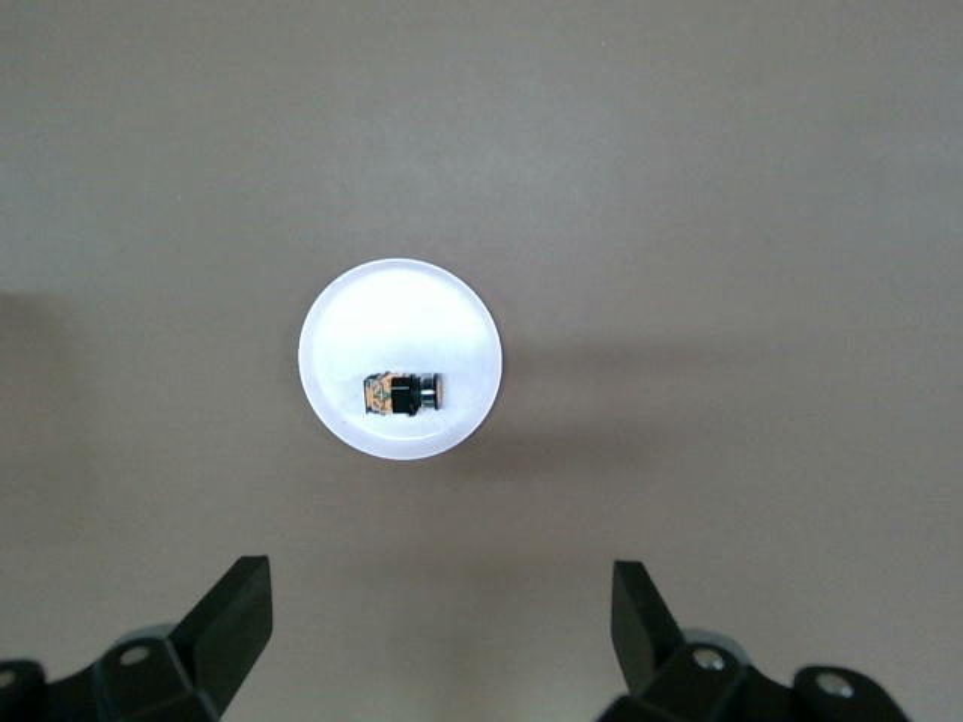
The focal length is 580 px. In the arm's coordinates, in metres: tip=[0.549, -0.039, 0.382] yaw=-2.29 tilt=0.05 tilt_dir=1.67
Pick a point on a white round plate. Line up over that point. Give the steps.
White round plate: pixel (396, 315)
Going straight down, the gripper lands at: (484, 365)
Gap right in the picture ~ -0.079 m
Gap up in the picture ~ 0.046 m
Picture right, in the arm's axes = (cos(yaw), sin(yaw)) = (cos(-2.29), sin(-2.29)) = (-0.659, -0.752)
Picture up, in the arm's axes = (-sin(yaw), cos(yaw)) = (0.752, -0.659)
Move = gap right * picture right + gap up * picture up = -0.079 * (-0.659, -0.752) + 0.046 * (0.752, -0.659) = (0.087, 0.029) m
Goal = tip + move = (0.549, -0.039) + (0.087, 0.029) = (0.636, -0.010) m
Distance to move = sqrt(0.087**2 + 0.029**2) = 0.092 m
Lined up before moving (within 0.02 m)? 0.092 >= 0.02, so no
